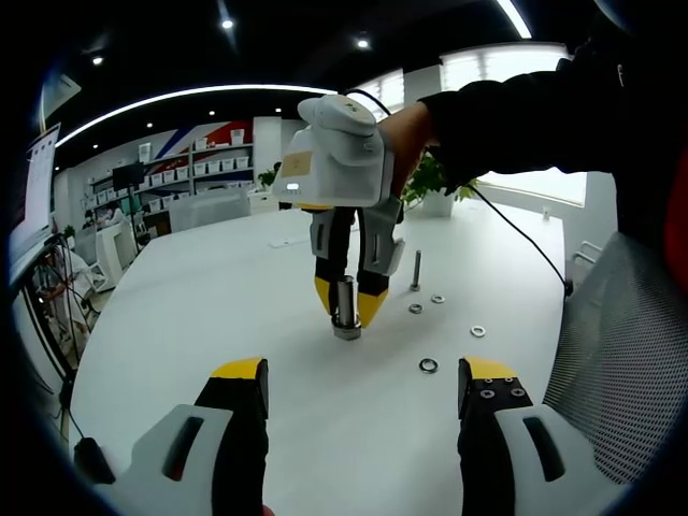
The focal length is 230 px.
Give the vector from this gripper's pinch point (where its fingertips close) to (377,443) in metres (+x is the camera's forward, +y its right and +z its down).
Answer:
(0.008, 0.011, 0.069)

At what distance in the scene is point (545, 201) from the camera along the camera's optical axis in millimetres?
1632

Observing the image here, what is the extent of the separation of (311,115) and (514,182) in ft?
8.56

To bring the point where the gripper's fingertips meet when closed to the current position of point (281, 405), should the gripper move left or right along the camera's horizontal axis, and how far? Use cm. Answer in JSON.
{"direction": "left", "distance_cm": 6.6}

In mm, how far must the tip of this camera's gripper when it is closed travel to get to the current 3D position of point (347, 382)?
81

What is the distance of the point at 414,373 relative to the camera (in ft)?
0.62

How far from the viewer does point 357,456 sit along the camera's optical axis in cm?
11.4

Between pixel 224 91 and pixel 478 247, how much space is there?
5.31 meters

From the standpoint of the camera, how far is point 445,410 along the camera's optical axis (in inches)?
5.77

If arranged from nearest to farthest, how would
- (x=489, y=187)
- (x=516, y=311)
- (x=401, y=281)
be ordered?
1. (x=516, y=311)
2. (x=401, y=281)
3. (x=489, y=187)

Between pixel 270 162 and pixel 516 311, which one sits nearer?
pixel 516 311

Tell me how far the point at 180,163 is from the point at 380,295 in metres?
5.49

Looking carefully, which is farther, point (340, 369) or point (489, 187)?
point (489, 187)

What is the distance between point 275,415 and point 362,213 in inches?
7.14

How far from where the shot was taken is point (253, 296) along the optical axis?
0.32 m

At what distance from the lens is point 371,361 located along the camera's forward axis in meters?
0.20

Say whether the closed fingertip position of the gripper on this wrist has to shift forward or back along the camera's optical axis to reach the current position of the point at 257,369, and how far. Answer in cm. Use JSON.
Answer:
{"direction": "back", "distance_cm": 2.2}

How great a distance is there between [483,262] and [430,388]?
359mm

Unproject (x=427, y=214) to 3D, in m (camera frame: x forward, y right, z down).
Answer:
(0.941, 0.301, -0.211)

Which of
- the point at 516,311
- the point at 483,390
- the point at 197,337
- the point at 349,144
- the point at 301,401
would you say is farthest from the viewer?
the point at 516,311

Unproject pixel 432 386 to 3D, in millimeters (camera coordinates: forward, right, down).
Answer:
(172, 66, 108)

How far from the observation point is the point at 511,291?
0.32m

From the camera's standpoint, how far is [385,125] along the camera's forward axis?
17.0 centimetres

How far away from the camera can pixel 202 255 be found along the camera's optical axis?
495mm

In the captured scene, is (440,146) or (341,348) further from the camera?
(341,348)

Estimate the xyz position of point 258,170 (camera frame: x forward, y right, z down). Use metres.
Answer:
(4.892, -2.435, -2.279)

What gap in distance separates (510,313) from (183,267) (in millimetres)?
645
